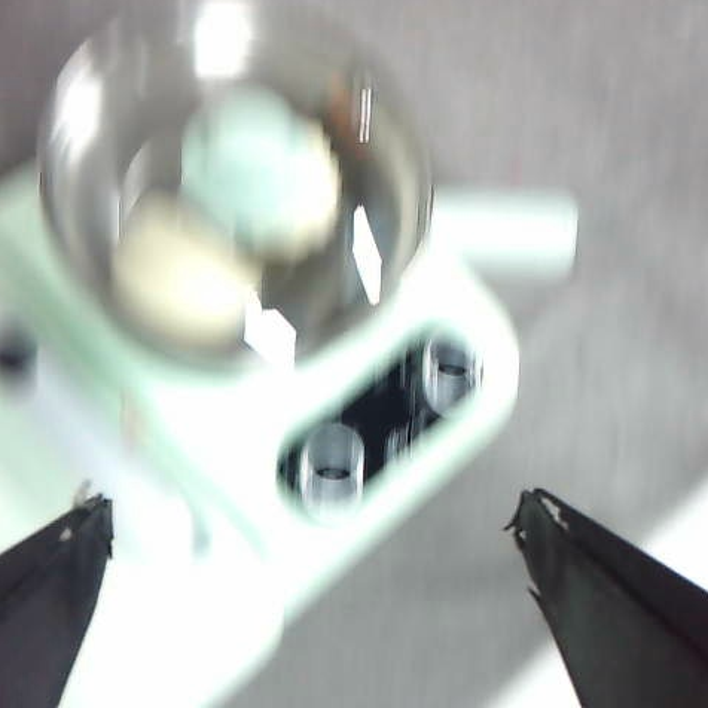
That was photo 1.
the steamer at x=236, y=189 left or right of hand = left
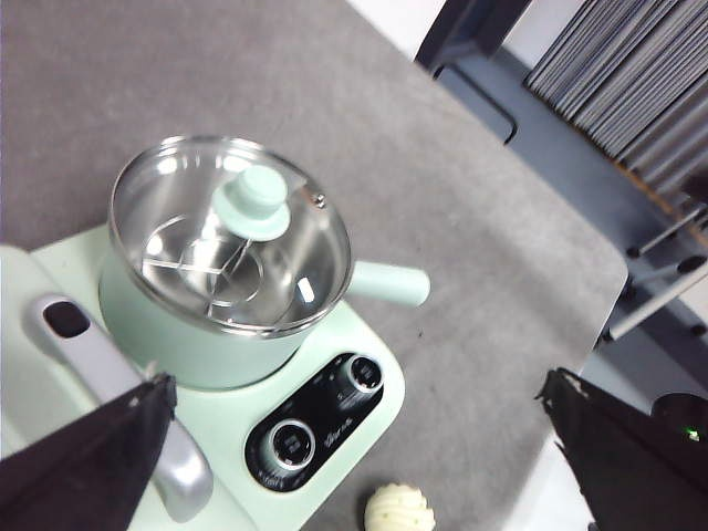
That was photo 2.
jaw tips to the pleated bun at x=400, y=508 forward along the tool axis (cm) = 19.4
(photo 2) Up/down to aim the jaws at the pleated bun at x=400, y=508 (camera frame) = down
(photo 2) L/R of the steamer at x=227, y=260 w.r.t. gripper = left
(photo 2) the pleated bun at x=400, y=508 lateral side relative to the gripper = right
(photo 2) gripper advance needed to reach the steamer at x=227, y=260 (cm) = 22.9
